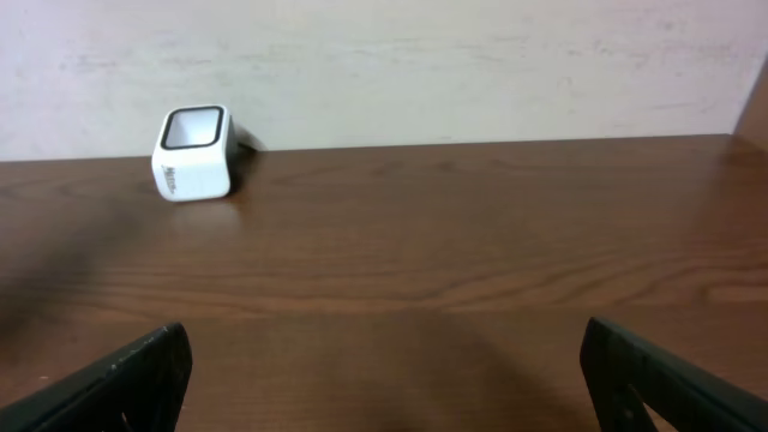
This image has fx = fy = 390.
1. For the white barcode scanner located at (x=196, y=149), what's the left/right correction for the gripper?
22.6 centimeters to the left, roughly.
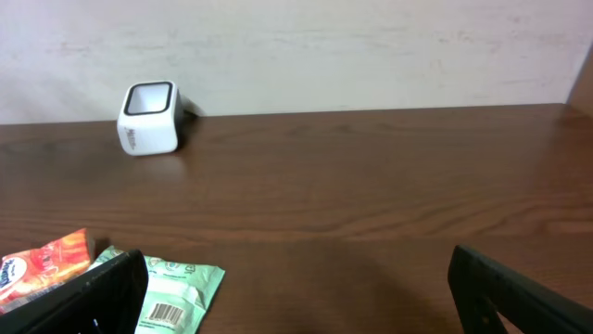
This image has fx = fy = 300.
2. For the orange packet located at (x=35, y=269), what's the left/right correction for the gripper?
23.3 centimeters to the left, roughly.
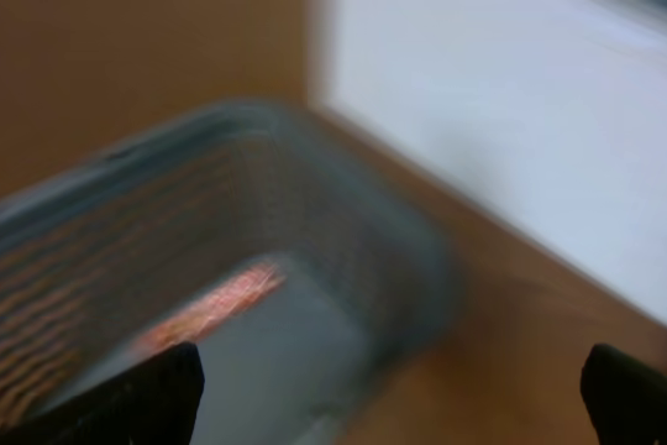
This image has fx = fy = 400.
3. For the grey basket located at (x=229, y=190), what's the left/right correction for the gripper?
18.5 centimeters to the left, roughly.
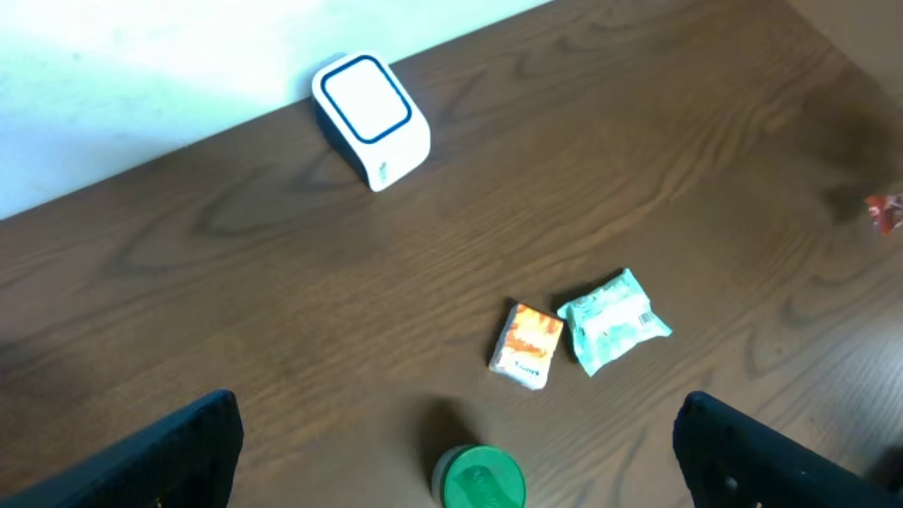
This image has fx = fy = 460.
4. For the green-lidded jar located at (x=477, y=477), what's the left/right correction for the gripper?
1.8 centimeters to the right, roughly.
